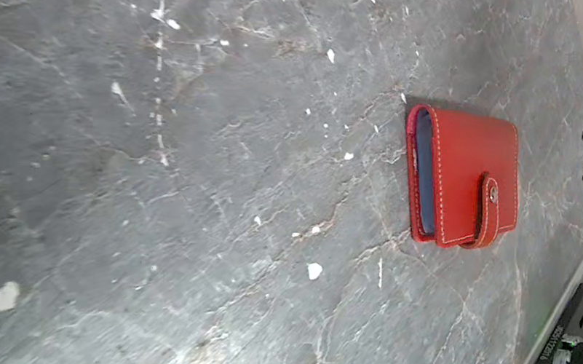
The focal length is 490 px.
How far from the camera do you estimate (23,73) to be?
6.31 inches

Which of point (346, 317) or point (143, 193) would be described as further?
point (346, 317)

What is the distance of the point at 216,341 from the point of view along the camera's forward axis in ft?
0.626

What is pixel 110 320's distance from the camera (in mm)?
169

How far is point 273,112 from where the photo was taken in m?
0.216

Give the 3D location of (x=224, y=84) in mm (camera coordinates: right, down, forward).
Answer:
(-24, -37, 201)

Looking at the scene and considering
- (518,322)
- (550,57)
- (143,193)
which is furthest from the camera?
(550,57)

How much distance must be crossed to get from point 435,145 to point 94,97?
169mm

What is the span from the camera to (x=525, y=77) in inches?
15.41

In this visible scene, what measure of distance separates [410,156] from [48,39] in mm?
182

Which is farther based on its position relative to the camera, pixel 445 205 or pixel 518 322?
pixel 518 322

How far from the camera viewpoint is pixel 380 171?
0.848ft

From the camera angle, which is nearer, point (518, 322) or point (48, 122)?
point (48, 122)

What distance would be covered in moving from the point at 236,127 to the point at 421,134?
117 mm

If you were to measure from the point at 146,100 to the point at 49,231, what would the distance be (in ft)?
0.163

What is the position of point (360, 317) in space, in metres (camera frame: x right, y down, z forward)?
(0.036, 0.061, 0.241)

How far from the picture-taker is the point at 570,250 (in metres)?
0.424

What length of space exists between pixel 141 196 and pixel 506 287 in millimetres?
271

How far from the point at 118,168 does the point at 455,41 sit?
0.239 m

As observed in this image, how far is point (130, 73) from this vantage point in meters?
0.179

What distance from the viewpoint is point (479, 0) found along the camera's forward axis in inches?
13.70

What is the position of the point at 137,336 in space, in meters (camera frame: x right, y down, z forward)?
(-0.047, 0.046, 0.173)

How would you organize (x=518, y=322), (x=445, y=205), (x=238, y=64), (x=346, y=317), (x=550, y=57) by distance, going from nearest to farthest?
(x=238, y=64)
(x=346, y=317)
(x=445, y=205)
(x=518, y=322)
(x=550, y=57)
